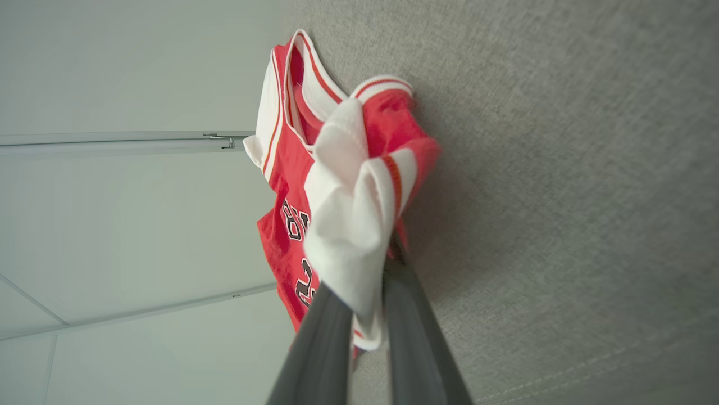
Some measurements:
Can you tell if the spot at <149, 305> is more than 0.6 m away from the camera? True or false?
True
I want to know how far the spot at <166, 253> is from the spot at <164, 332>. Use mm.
The Euclidean distance from the spot at <166, 253> to the spot at <164, 332> measures 389 mm.
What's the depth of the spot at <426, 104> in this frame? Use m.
The spot at <426, 104> sits 0.116 m from the camera.
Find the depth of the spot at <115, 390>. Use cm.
Seen from the camera, the spot at <115, 390> lies at a depth of 88.6 cm.
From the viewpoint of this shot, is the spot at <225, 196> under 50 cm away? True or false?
False
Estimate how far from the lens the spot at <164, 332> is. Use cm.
From the viewpoint of this photo, the spot at <164, 332> is 102.6 cm away.
